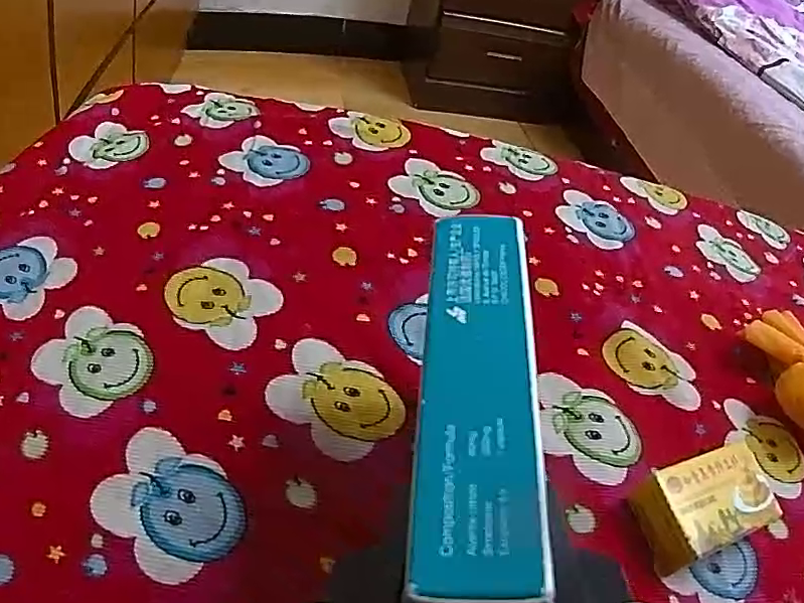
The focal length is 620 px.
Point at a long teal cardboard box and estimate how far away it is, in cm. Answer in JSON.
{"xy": [477, 423], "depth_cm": 9.1}
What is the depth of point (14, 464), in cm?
12.2
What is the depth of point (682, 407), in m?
0.202
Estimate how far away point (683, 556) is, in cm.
14.8
